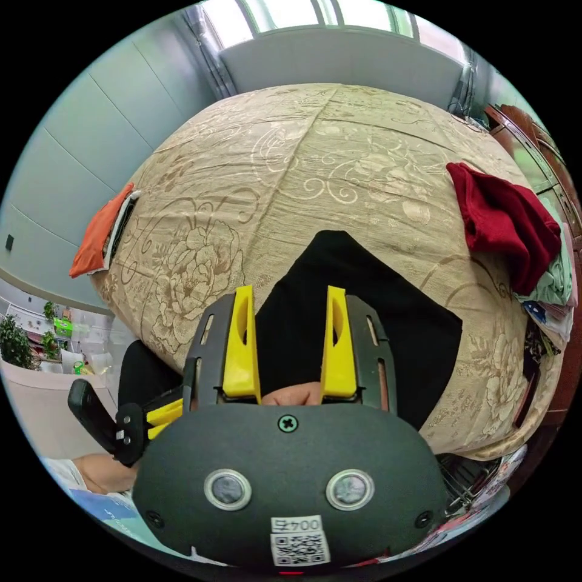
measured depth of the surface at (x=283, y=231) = 410mm
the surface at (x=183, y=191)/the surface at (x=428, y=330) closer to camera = the surface at (x=428, y=330)
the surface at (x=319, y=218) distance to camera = 406mm
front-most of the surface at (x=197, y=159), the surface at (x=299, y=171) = the surface at (x=299, y=171)
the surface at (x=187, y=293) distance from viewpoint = 411mm
